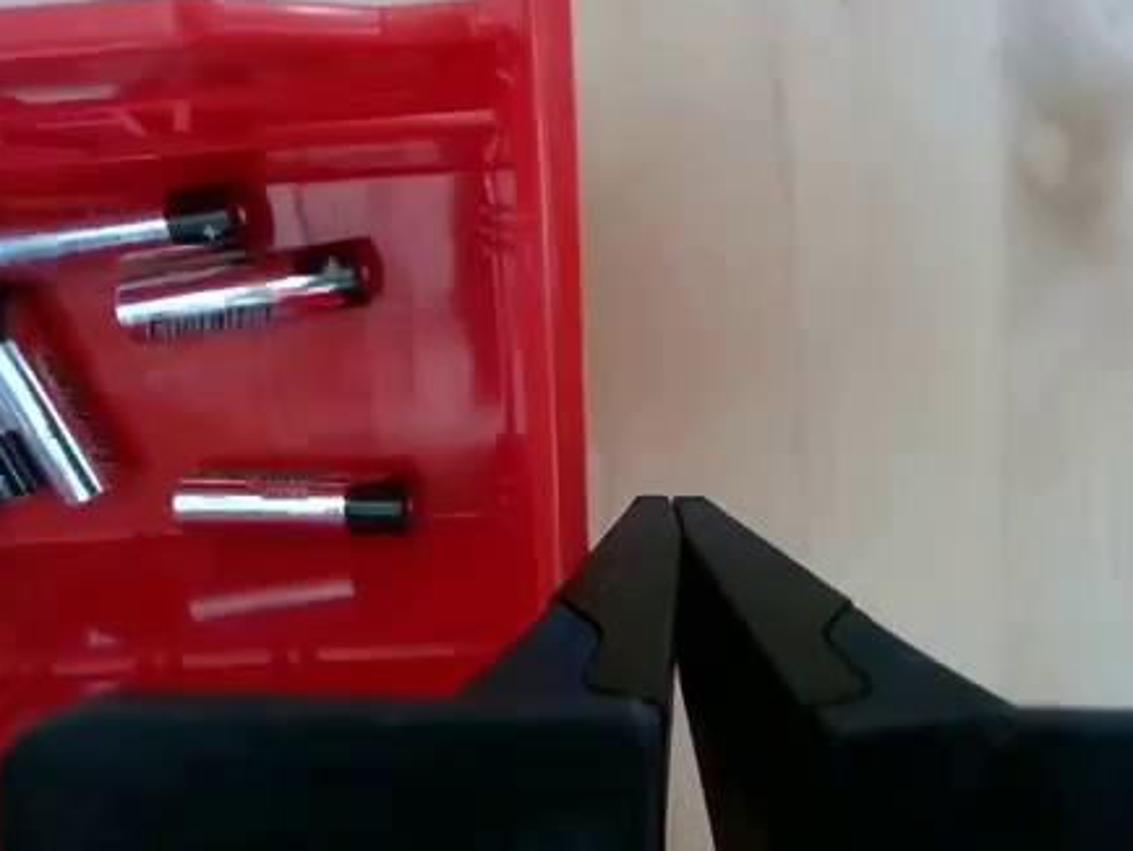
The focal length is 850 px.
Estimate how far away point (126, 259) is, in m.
0.17
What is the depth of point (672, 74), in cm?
17.6
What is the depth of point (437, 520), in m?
0.18
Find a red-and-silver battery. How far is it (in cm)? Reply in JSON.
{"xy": [197, 223], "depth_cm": 16.0}
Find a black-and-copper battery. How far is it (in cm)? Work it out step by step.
Pixel: (278, 502)
Edge pixels: (173, 503), (411, 503)
Apparent size = 411 - 173 = 238 px
Physical size ≈ 5.0 cm
Depth = focal length * physical size / apparent size = 850 * 5.0 / 238 = 17.9 cm
